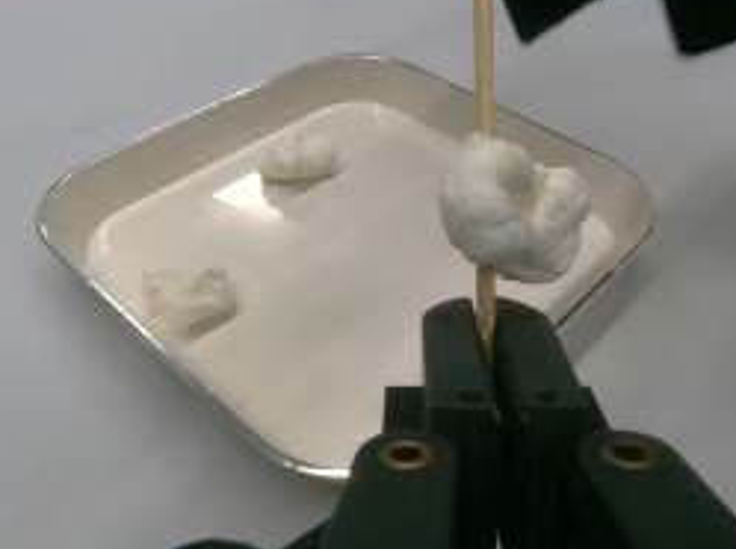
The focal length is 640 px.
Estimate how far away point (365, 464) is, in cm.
6.8
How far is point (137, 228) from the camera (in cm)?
21.0
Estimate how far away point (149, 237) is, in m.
0.207
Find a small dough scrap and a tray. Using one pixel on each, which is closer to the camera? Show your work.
Small dough scrap: pixel (302, 154), depth ≈ 22.3 cm
Tray: pixel (341, 264), depth ≈ 20.2 cm
Compare the depths: 20.2 < 22.3
Answer: tray
